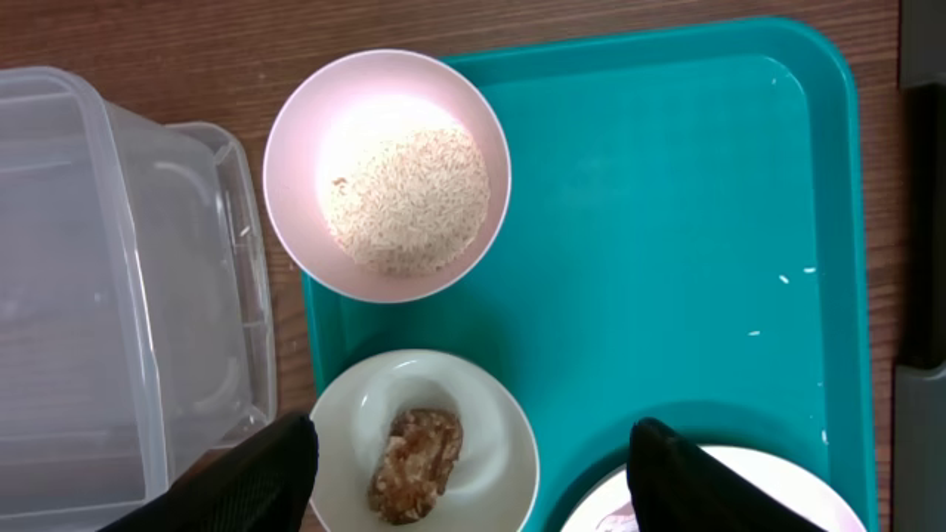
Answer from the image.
How far ahead along the tool axis is the pale pink bowl at (x=373, y=74) from the TCP, in cm? 17.9 cm.
How far ahead along the tool axis is the glossy teal tray at (x=661, y=296) from the TCP, in cm? 16.7 cm.
How far ahead along the tool axis is the round white plate at (x=793, y=486) from the TCP, in cm? 11.1 cm.
Could you tell me the side and height adjustment to line the gripper up with the pale pink bowl at (x=373, y=74), in cm? Left: 4.9 cm and up: 5.4 cm.
I need to line up with the glossy teal tray at (x=661, y=296). How far sideways, in cm? Right: 10.6 cm.
